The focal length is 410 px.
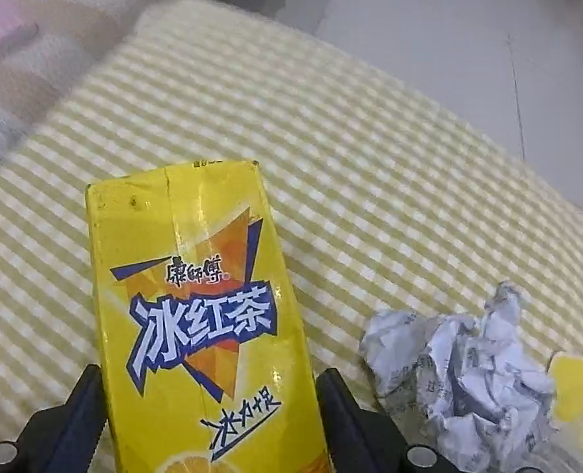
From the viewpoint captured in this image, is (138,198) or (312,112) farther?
(312,112)

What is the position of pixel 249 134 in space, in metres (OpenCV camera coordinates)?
(-0.018, -0.046, 0.179)

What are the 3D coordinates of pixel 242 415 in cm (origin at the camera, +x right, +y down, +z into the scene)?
(-1.1, 4.5, 9.4)

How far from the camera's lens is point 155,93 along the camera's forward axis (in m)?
0.182

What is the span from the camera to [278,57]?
20.6 cm

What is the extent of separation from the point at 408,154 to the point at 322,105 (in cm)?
4.8

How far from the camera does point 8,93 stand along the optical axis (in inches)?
9.93

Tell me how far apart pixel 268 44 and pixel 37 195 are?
5.70 inches

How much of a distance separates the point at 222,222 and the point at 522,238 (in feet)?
0.506

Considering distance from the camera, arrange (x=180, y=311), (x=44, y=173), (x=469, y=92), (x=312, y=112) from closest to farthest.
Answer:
(x=180, y=311) → (x=44, y=173) → (x=312, y=112) → (x=469, y=92)

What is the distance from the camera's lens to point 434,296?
0.161 meters

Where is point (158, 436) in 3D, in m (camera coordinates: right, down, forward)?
(-0.031, 0.049, 0.087)

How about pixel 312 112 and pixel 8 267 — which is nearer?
pixel 8 267

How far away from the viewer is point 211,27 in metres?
0.211

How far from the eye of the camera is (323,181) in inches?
6.88

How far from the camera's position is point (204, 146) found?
0.565 feet

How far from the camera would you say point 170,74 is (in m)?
0.189

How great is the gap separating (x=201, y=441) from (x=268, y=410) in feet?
0.062

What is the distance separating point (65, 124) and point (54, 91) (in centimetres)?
15.8

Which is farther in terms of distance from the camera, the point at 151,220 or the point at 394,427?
the point at 151,220

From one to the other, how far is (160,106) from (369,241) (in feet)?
0.370

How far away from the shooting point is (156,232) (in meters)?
0.109

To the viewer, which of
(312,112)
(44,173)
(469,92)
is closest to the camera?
(44,173)
